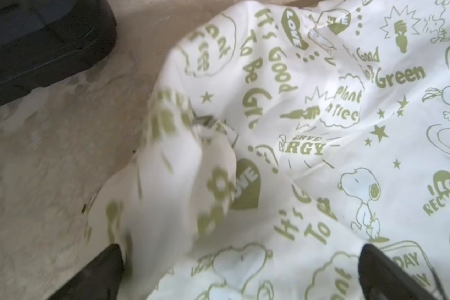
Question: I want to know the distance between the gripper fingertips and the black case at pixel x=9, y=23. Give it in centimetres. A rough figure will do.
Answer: Roughly 19cm.

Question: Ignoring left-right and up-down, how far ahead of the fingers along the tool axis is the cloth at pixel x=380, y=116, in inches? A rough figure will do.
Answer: 5in.

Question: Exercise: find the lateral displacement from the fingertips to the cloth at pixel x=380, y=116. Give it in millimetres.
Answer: Just about 118mm to the right.

